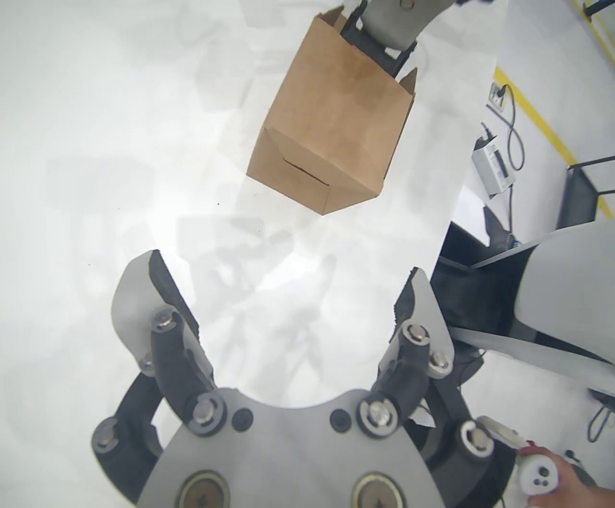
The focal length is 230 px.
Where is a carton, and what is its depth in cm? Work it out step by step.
Position in the image: (336, 125)
Edge pixels: (280, 86), (397, 143)
Apparent span = √((397 - 280)² + (143 - 86)²) = 130 px
Real span ≈ 8.1 cm
Distance = focal length × real span / apparent span = 230 × 8.1 / 130 = 14.3 cm
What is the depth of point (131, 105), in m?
0.17
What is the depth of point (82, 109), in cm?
15.6
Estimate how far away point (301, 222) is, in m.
0.21
